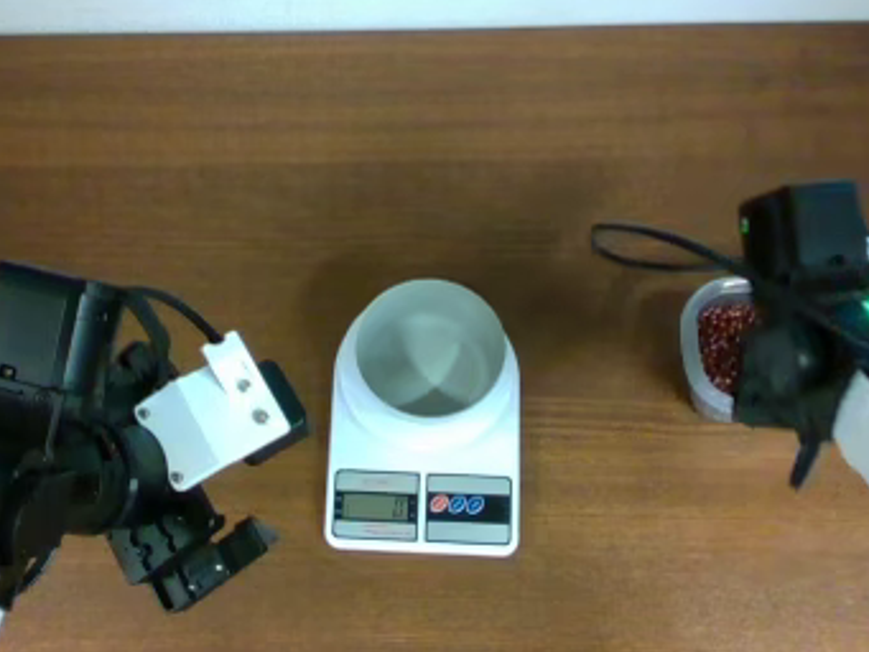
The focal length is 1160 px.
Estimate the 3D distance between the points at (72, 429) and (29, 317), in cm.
7.4
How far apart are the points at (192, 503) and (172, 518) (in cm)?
1.5
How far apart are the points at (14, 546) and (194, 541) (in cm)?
15.1
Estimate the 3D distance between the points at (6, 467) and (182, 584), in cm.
19.3
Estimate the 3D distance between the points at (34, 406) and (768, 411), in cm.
46.8
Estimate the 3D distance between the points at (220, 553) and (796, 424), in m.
0.374
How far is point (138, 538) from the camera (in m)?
0.612
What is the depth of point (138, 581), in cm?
61.1
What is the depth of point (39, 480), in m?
0.462
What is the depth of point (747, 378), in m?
0.746
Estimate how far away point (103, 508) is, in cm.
56.1
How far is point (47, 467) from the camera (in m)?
0.486
